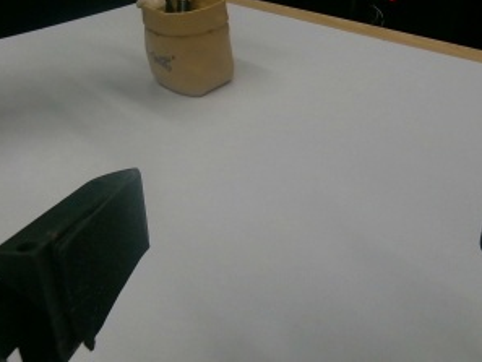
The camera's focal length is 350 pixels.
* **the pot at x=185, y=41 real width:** 3.0 inches
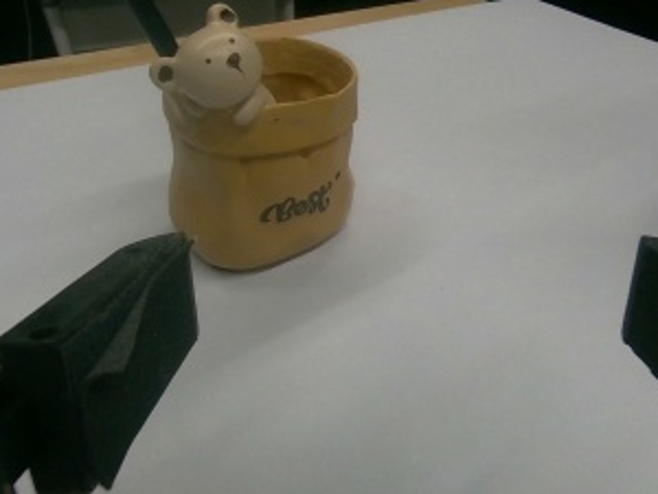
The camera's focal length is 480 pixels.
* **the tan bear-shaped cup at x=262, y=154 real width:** 2.9 inches
